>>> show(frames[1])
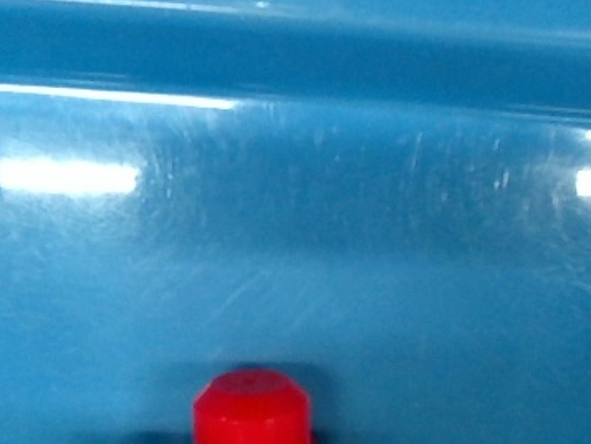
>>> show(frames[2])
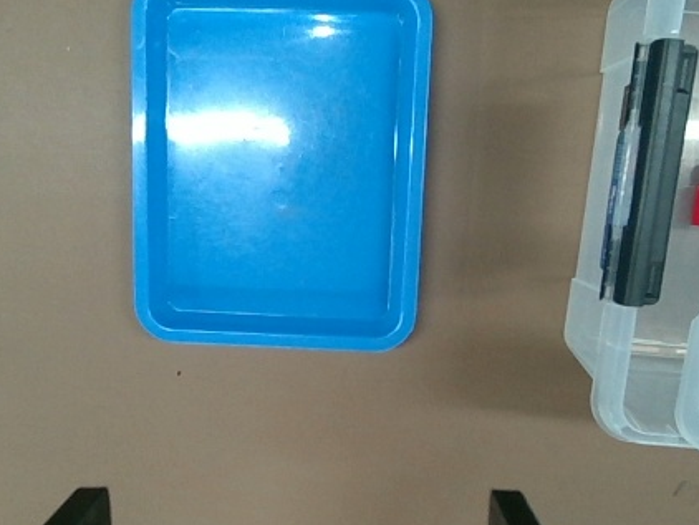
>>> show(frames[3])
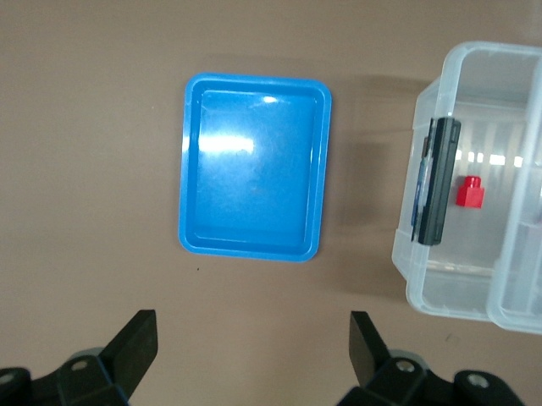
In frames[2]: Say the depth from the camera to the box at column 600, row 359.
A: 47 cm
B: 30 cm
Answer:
A
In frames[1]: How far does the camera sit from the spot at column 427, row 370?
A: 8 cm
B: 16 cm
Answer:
B
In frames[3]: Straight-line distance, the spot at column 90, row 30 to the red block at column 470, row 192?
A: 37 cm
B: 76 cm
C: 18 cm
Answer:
B
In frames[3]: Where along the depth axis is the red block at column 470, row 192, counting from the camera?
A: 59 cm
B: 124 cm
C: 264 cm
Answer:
A
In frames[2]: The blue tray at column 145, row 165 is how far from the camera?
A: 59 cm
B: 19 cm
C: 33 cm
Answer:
A
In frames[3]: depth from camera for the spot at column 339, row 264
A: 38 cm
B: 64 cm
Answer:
B
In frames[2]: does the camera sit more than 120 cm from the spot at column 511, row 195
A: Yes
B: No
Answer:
B
